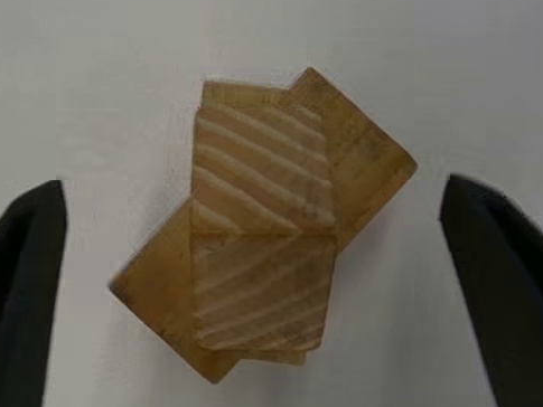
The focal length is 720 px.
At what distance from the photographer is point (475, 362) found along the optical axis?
18.7cm

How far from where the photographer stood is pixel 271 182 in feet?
0.42

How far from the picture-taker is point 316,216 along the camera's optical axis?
126 millimetres

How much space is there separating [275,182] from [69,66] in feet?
0.27

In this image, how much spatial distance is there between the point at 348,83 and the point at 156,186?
56 millimetres

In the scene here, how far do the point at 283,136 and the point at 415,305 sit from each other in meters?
0.07

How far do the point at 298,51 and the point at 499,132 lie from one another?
5.5 centimetres

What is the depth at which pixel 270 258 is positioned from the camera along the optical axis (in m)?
0.13

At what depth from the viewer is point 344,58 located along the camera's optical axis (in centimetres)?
18.8

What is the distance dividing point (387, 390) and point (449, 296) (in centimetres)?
2.9

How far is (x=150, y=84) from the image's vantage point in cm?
18.6

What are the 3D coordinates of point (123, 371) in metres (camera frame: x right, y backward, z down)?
(-0.039, -0.184, 0.044)

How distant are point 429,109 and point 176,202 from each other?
69 millimetres

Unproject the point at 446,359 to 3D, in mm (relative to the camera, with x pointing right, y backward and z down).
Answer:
(44, -186, 40)

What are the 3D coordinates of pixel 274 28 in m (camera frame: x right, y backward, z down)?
(0.000, -0.187, -0.045)

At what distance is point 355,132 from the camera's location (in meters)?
0.14

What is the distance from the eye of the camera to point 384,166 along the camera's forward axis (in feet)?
0.46

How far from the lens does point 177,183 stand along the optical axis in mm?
185
